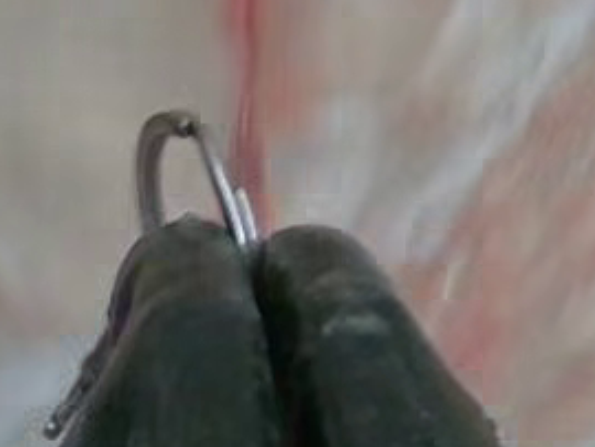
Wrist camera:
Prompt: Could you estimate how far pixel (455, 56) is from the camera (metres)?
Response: 0.282 m or so.

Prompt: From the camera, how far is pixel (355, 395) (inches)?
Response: 2.5 in from the camera.

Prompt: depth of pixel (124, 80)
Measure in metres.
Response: The depth is 0.230 m.

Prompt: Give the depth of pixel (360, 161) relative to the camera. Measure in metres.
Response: Around 0.297 m.

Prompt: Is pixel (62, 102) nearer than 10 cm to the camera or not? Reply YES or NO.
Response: NO.

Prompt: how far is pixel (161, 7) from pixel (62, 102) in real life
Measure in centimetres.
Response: Straight line: 3.5 cm.

